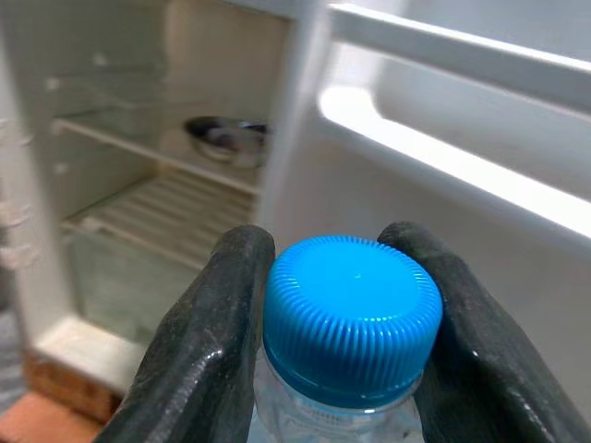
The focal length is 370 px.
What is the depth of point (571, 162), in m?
0.18
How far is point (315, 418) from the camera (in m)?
0.07
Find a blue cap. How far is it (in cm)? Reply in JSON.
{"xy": [352, 316], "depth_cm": 6.1}
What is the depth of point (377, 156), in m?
0.19
